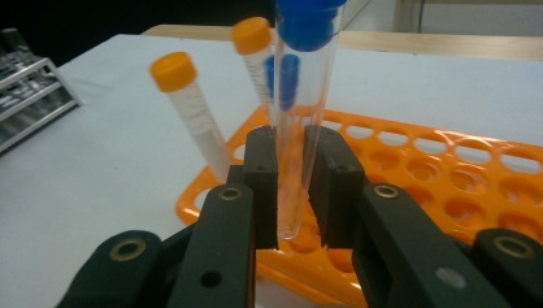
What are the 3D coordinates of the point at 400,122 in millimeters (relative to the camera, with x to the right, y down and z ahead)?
(89, -22, 194)

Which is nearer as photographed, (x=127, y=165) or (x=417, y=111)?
(x=417, y=111)

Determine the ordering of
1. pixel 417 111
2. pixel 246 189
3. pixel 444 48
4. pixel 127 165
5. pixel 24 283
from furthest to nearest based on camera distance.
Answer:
pixel 444 48 > pixel 127 165 > pixel 417 111 > pixel 24 283 > pixel 246 189

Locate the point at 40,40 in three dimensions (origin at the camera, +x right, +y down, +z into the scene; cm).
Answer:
(-62.6, -30.7, 75.7)

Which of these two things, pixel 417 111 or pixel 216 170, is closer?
pixel 216 170

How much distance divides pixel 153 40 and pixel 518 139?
56.9 cm

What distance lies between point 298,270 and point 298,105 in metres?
0.10

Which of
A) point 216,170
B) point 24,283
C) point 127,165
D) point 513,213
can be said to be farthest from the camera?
point 127,165

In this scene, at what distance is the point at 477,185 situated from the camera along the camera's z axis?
15.1 cm

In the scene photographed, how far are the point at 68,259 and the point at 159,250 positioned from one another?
0.22m

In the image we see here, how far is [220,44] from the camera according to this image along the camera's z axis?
0.47 meters

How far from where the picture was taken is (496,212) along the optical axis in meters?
0.14

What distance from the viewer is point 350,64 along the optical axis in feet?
1.15

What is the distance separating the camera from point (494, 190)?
5.73 inches

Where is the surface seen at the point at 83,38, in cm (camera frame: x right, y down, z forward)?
(-56.2, -34.6, 83.5)

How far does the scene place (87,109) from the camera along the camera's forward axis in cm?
39.2

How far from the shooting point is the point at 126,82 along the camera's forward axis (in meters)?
0.43

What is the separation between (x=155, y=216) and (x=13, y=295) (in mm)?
111

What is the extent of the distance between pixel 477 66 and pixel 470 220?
9.39 inches

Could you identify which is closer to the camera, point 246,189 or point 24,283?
point 246,189

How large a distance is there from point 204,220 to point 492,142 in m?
0.18

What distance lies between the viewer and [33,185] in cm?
29.6

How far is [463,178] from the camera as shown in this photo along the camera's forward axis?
0.514 ft
